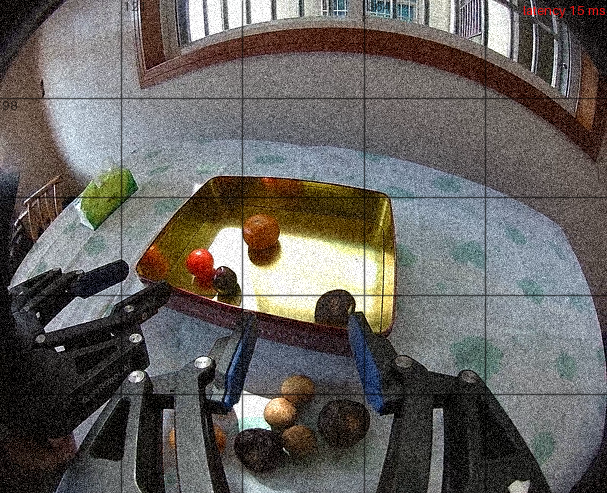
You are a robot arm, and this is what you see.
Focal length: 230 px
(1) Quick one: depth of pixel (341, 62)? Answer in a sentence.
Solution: I'd estimate 39.7 cm.
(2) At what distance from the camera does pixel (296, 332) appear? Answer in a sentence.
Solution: That's 16.4 cm.
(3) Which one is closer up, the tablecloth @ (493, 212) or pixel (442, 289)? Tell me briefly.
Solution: Should be pixel (442, 289).
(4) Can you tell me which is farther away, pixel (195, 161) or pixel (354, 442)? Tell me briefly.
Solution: Pixel (195, 161), I'd say.
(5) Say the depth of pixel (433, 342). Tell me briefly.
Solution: Estimated at 18.4 cm.
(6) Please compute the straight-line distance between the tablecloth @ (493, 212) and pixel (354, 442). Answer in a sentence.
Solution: I get 42.5 cm.
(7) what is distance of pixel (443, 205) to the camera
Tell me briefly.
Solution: Maybe 32.4 cm.
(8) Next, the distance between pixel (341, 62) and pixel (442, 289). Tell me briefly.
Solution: About 52.3 cm apart.
